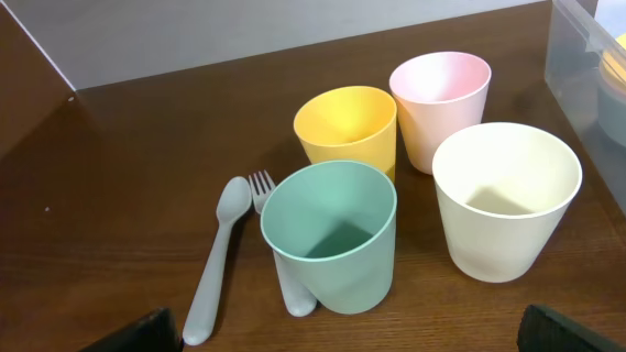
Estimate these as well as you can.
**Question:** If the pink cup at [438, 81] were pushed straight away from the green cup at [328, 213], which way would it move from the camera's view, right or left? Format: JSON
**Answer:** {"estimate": "right"}

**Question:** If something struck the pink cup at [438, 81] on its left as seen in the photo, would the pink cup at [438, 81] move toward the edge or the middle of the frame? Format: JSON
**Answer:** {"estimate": "the edge"}

